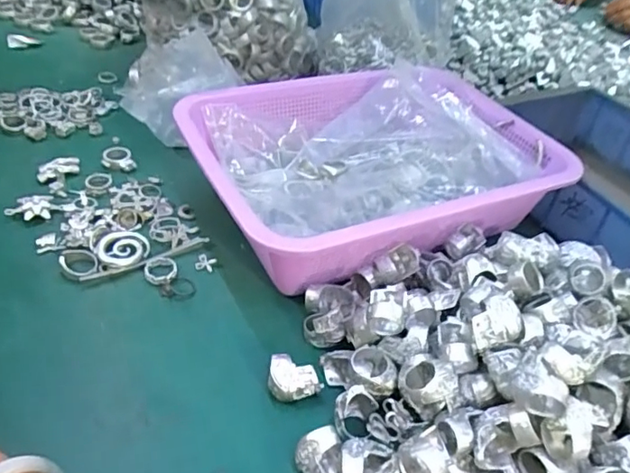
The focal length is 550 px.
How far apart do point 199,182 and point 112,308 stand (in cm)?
16.9

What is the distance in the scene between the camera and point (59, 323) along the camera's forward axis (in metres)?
0.374

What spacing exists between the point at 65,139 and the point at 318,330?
342 millimetres

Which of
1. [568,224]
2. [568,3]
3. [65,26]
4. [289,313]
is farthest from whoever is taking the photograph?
[568,3]

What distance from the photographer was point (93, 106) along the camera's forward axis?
58.7 cm

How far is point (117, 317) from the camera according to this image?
1.262 feet

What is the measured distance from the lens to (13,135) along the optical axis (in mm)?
540

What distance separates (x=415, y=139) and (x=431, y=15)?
0.225m

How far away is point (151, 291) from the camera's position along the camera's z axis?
0.408 metres

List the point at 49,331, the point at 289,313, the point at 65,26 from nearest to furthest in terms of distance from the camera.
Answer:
the point at 49,331 → the point at 289,313 → the point at 65,26

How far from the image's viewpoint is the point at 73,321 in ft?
1.235

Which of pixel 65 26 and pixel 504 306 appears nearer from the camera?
pixel 504 306

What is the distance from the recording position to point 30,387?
336 mm

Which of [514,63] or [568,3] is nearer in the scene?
[514,63]

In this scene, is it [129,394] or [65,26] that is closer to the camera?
[129,394]

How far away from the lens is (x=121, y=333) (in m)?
0.376

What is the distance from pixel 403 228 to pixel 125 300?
0.676 feet

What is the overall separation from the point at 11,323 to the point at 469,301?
0.305 m

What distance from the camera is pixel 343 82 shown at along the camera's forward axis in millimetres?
548

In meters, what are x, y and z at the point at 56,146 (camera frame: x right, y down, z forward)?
(-0.253, -0.088, 0.535)

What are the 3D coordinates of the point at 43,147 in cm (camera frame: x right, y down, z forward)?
(-26.4, -8.7, 53.2)

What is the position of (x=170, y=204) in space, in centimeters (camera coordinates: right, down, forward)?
(-12.8, -2.8, 48.3)

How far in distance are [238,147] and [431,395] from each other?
0.915 ft
